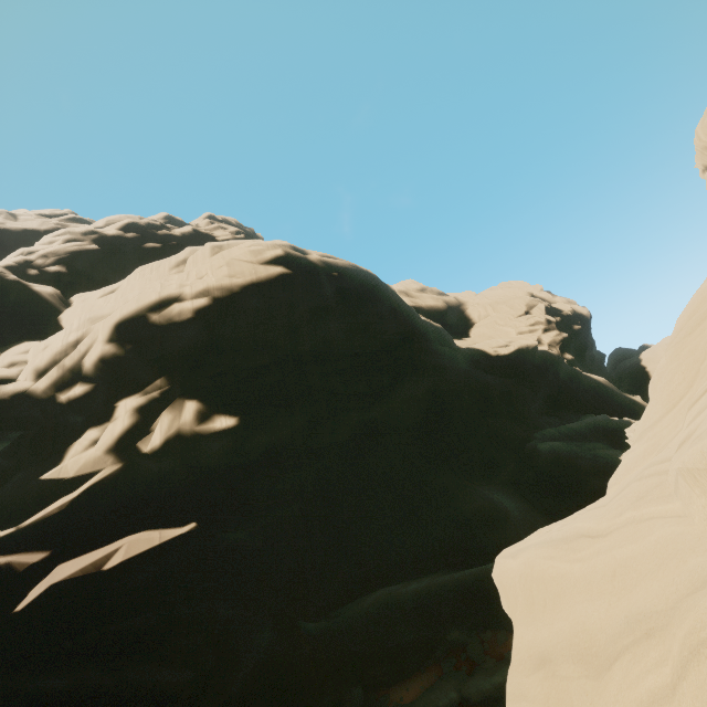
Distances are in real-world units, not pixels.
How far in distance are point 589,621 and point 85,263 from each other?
2069 inches

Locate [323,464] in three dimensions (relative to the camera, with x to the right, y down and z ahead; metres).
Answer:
(-2.13, 7.79, 24.81)

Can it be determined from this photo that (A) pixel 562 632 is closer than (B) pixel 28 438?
Yes

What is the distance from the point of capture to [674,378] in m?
9.60

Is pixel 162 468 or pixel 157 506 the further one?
pixel 162 468

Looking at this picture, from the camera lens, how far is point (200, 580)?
1955cm

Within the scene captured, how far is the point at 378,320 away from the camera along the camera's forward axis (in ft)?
117

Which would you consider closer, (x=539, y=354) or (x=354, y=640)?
(x=354, y=640)

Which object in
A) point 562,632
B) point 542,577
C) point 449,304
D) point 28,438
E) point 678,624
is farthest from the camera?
point 449,304

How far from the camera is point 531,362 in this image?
152ft

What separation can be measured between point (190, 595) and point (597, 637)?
67.7ft

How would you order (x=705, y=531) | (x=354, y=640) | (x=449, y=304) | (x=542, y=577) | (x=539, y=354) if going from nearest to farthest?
(x=705, y=531) < (x=542, y=577) < (x=354, y=640) < (x=539, y=354) < (x=449, y=304)

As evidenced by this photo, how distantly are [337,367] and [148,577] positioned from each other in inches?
743

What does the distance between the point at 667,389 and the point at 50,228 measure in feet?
247

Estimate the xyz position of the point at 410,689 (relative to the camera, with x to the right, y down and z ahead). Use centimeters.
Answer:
(316, 1867, 1962)

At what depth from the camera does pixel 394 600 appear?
23.5 metres

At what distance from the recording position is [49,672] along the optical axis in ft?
49.1

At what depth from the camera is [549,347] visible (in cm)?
5397

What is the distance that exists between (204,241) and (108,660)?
49.2m

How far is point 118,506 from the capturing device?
20.6 m

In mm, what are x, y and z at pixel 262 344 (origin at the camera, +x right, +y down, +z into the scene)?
(-7110, -733, 27578)

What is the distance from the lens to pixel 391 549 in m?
21.6

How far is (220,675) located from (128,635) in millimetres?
4969
